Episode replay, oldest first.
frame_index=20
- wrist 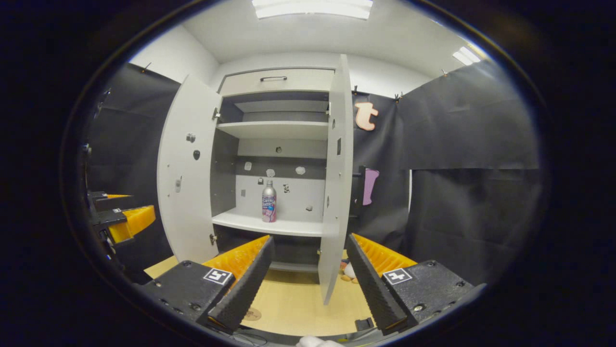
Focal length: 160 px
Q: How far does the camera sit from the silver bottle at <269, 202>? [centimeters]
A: Roughly 62.2 centimetres.
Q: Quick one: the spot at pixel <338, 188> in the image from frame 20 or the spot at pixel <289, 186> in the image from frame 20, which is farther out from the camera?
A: The spot at pixel <289, 186> in the image from frame 20.
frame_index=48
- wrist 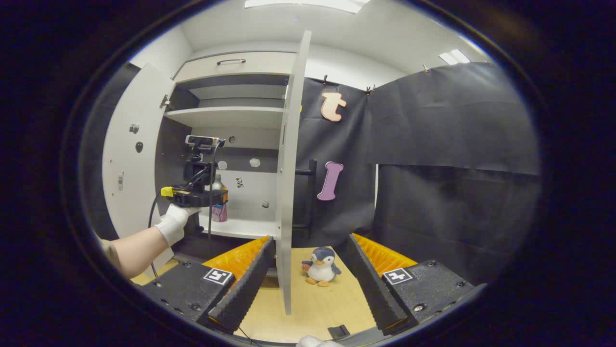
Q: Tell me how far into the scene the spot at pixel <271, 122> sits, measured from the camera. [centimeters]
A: Estimated at 58.9 centimetres.
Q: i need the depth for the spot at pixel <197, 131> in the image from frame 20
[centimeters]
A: That's 41.3 centimetres.
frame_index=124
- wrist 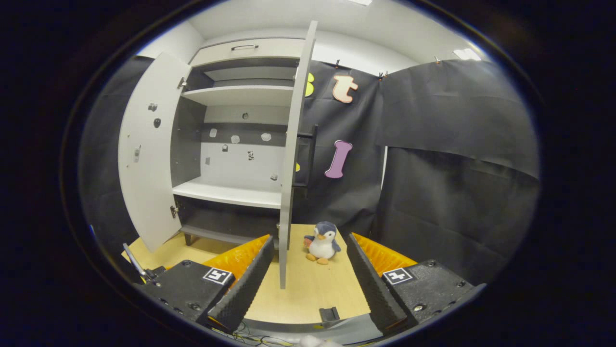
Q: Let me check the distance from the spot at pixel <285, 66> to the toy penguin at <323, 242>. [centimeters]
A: Somewhere around 90.1 centimetres.
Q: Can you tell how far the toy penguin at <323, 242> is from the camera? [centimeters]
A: Roughly 65.0 centimetres from the viewpoint.
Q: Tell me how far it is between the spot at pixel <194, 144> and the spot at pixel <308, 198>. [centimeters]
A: roughly 85.8 centimetres
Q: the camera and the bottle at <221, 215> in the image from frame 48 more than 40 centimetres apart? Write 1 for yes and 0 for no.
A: 1
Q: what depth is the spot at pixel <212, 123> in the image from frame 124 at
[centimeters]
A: Maybe 66.2 centimetres.
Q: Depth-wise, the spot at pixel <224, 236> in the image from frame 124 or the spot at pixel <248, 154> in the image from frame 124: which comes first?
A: That's the spot at pixel <224, 236> in the image from frame 124.
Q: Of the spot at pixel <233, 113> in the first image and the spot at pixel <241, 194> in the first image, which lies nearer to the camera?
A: The closer one is the spot at pixel <233, 113> in the first image.
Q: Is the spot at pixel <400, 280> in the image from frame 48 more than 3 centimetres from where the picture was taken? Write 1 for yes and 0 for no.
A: 1
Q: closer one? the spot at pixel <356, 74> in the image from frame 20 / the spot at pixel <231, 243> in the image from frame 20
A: It looks like the spot at pixel <231, 243> in the image from frame 20 is nearer.
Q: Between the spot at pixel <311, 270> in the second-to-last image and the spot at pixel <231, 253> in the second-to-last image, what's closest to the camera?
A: Going with the spot at pixel <231, 253> in the second-to-last image.
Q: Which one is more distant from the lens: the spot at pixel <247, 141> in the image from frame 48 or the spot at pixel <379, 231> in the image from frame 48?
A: The spot at pixel <379, 231> in the image from frame 48 is more distant.
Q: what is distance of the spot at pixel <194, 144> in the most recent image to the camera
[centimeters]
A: 60.3 centimetres, roughly.
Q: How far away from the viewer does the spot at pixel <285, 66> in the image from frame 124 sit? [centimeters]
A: I'd estimate 49.2 centimetres.
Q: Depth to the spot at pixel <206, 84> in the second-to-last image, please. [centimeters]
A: It's 41.3 centimetres away.
